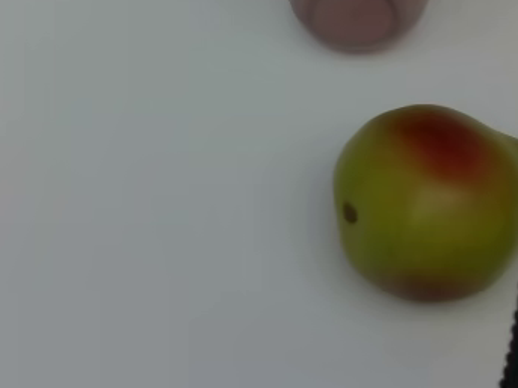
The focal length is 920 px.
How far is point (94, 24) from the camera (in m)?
0.383
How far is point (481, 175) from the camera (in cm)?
27.8
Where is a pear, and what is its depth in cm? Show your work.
Pixel: (441, 195)
Opposite edges: (420, 299), (486, 127)
Span in the image = √((486 − 420)² + (299 − 127)²) = 184 px
Real span ≈ 5.8 cm
Depth = focal length × real span / span in the image = 920 × 5.8 / 184 = 29.0 cm
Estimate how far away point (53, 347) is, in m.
0.309
